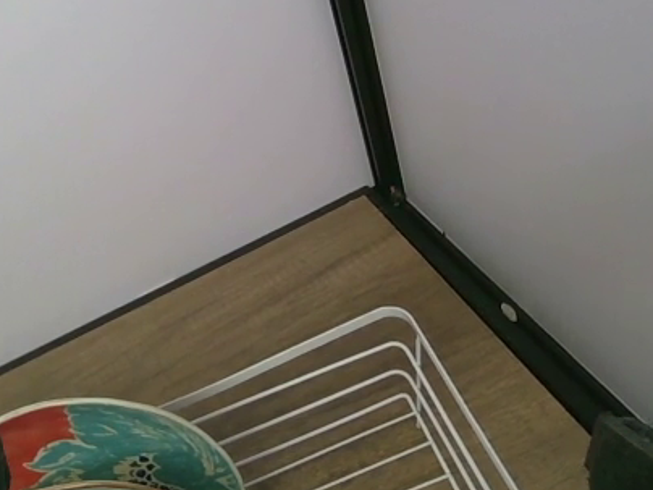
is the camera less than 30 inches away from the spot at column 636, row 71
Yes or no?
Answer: Yes.
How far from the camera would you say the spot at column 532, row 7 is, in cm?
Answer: 42.6 centimeters.
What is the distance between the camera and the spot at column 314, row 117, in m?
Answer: 0.762 meters.
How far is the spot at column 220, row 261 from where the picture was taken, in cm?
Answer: 80.4 centimeters.
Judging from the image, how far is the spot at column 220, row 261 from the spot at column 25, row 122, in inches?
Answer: 11.4 inches.
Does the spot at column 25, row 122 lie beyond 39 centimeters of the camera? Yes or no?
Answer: Yes.
